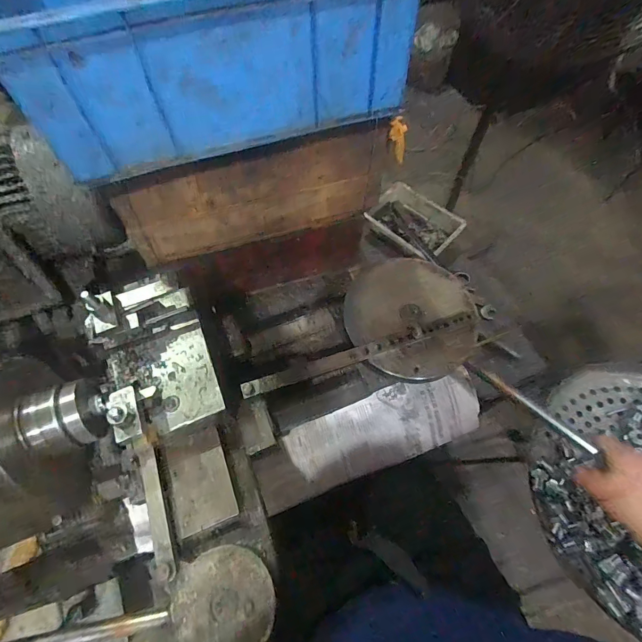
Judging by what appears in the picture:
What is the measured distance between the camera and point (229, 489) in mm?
422

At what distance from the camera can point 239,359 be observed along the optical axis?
52.1cm

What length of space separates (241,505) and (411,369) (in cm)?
26.9

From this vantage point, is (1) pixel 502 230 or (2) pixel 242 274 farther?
(1) pixel 502 230

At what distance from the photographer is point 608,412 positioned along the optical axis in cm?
62.4

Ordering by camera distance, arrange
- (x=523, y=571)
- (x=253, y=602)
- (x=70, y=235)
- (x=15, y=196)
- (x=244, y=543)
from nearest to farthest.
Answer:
(x=253, y=602), (x=244, y=543), (x=15, y=196), (x=70, y=235), (x=523, y=571)

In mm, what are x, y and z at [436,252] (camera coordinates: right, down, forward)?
(222, -131, 717)

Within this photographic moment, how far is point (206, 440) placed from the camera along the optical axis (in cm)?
44.7

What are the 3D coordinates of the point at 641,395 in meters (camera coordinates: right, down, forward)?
(0.537, 0.125, 0.623)

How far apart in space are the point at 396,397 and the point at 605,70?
1.053 m

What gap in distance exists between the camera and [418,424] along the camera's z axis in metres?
0.592

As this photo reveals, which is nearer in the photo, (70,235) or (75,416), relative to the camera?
(75,416)

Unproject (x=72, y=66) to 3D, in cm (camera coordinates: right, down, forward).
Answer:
(-20.4, -20.9, 30.5)

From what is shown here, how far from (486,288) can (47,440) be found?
6.121 ft

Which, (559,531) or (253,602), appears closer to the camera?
(253,602)

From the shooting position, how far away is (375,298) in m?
0.542

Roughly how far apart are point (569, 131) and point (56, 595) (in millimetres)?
1677

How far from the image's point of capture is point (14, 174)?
49.6cm

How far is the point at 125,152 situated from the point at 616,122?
1.294 metres

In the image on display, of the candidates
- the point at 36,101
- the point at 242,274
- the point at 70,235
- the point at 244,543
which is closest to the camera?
the point at 36,101

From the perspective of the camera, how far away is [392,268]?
54.2 centimetres

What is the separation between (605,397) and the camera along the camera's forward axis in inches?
25.00

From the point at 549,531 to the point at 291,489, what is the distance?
14.57 inches
